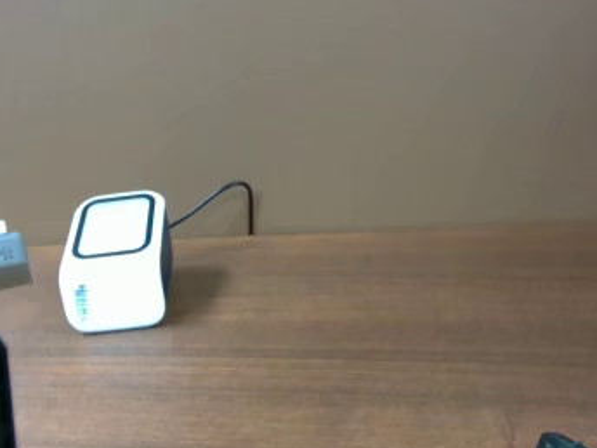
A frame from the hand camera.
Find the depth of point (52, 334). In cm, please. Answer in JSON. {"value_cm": 49.0}
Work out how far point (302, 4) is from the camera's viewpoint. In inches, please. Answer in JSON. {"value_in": 21.4}
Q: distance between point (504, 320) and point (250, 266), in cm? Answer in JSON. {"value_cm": 24.7}
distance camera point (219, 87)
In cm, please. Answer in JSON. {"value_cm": 58.5}
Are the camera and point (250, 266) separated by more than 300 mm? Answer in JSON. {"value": true}
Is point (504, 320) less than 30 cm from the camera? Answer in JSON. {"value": false}
